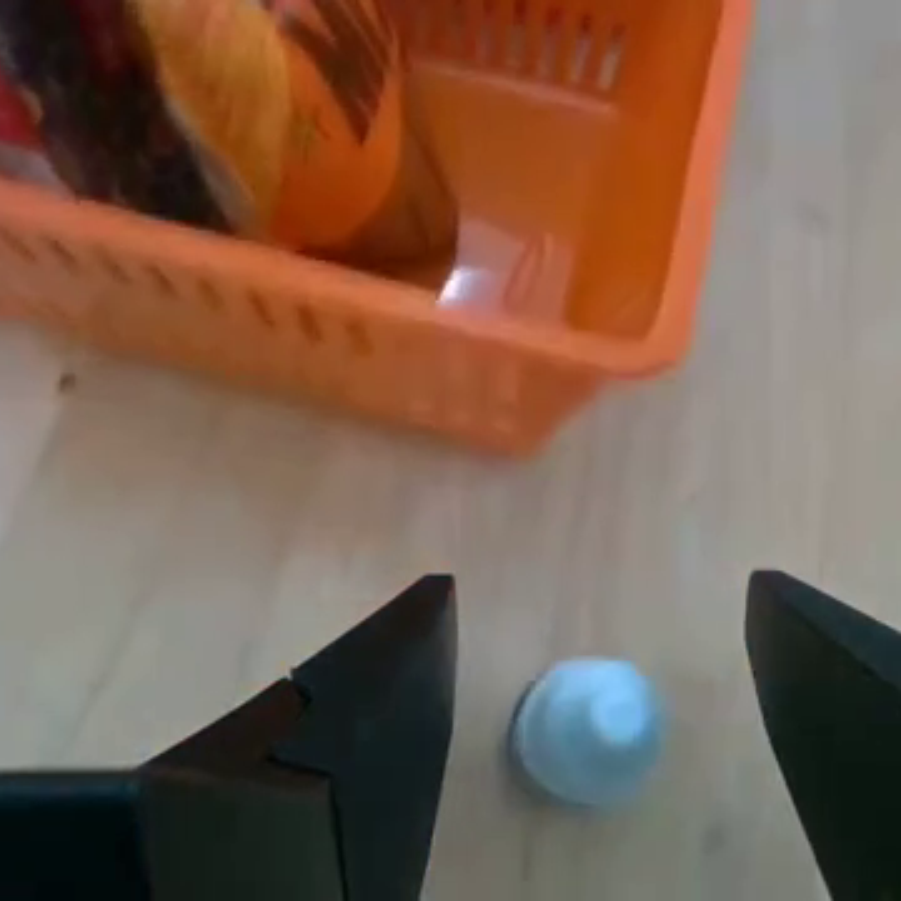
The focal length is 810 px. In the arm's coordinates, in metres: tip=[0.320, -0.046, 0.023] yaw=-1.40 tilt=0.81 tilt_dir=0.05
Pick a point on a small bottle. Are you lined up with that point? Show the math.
Small bottle: pixel (584, 734)
Spot straight below the gripper: (563, 645)
Error right in the picture ≈ 0.000 m
Error up in the picture ≈ -0.016 m
Picture right, in the arm's axes = (cos(yaw), sin(yaw)) = (cos(-1.40), sin(-1.40)) = (0.170, -0.985)
Picture up, in the arm's axes = (-sin(yaw), cos(yaw)) = (0.985, 0.170)
Move = error right · picture right + error up · picture up = 0.000 · (0.170, -0.985) + (-0.016) · (0.985, 0.170) = (-0.016, -0.003) m
Target = tip + move = (0.320, -0.046) + (-0.016, -0.003) = (0.304, -0.049) m
Length of the move = √((-0.016)² + (-0.003)²) = 0.016 m
Lined up (within 0.02 m)? 0.016 < 0.02, so yes
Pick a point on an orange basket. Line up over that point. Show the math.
Orange basket: pixel (541, 376)
Spot straight below the gripper: (563, 645)
Error right in the picture ≈ -0.010 m
Error up in the picture ≈ 0.024 m
Picture right, in the arm's axes = (cos(yaw), sin(yaw)) = (cos(-1.40), sin(-1.40)) = (0.170, -0.985)
Picture up, in the arm's axes = (-sin(yaw), cos(yaw)) = (0.985, 0.170)
Move = error right · picture right + error up · picture up = -0.010 · (0.170, -0.985) + 0.024 · (0.985, 0.170) = (0.022, 0.014) m
Target = tip + move = (0.320, -0.046) + (0.022, 0.014) = (0.342, -0.032) m
Length of the move = √(0.022² + 0.014²) = 0.026 m
Lined up to begin with (within 0.02 m)? 0.026 ≥ 0.02, so no
